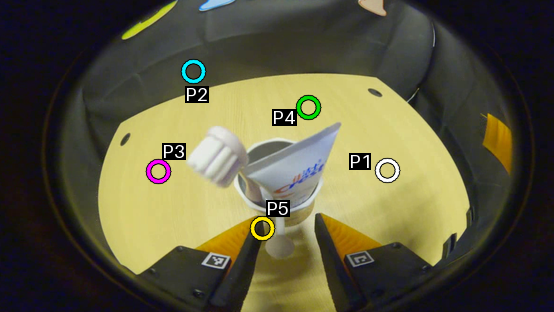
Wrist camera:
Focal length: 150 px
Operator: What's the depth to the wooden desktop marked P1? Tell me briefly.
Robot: Its depth is about 24.8 cm.
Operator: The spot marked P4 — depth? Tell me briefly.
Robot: Maybe 35.5 cm.
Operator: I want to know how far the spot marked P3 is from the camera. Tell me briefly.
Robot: Close to 26.6 cm.
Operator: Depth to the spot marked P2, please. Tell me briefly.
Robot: The depth is 36.3 cm.
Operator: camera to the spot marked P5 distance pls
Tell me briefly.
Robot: Roughly 13.3 cm.
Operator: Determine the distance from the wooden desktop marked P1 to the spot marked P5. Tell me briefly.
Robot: 27.2 cm or so.
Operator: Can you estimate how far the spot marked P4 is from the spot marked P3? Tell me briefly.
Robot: Roughly 40.5 cm in a straight line.
